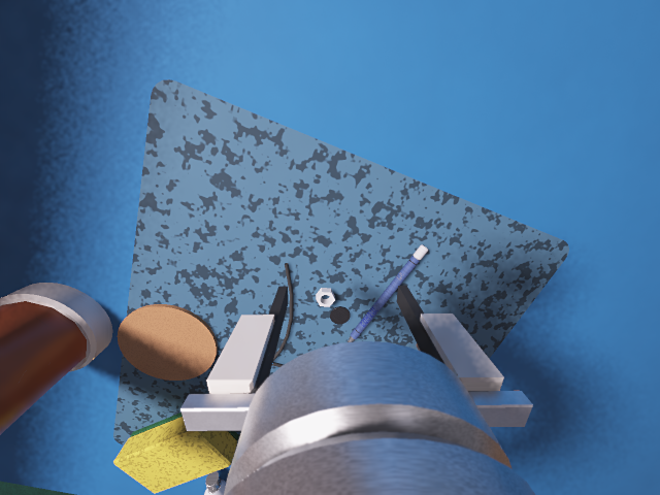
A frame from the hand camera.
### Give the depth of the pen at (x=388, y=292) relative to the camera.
23.8 cm.

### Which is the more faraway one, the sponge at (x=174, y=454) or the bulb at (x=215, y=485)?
The bulb.

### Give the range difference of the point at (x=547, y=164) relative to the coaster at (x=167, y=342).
-4.1 cm.

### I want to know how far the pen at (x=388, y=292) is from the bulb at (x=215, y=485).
34.3 cm.

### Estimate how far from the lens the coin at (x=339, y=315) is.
25.1 cm.

